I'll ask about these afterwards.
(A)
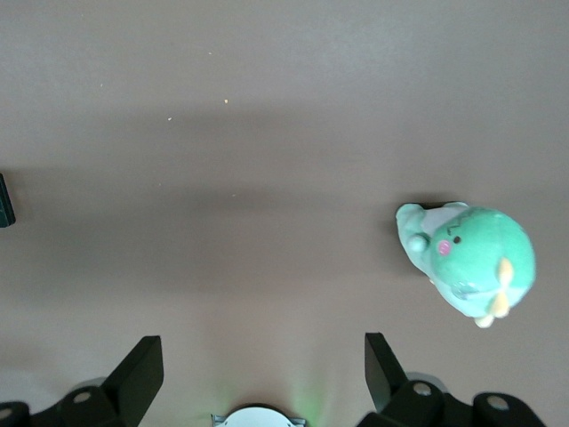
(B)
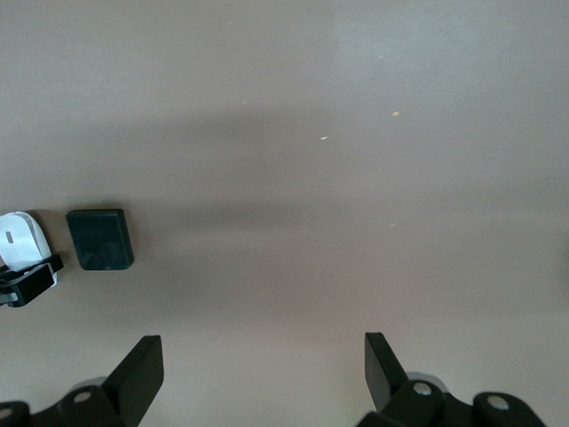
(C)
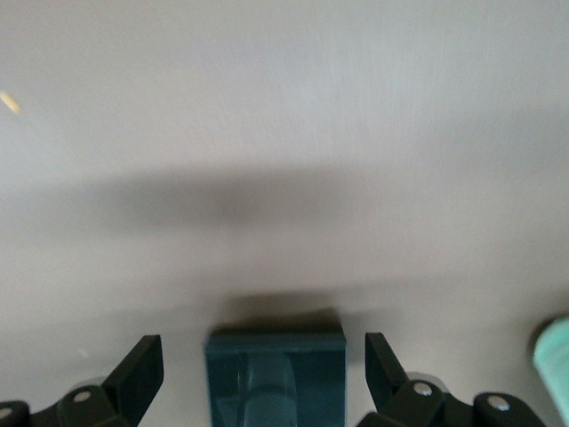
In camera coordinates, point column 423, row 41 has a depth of 14.8 cm.
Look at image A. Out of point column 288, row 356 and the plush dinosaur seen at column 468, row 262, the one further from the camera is point column 288, row 356.
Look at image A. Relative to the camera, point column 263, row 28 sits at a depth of 42.3 cm.
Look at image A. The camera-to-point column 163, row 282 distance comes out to 57.1 cm.
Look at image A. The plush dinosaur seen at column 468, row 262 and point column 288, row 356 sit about 38.7 cm from each other.
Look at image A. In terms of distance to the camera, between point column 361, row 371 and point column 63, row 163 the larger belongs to point column 361, row 371.
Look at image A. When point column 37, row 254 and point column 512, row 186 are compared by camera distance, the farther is point column 37, row 254.
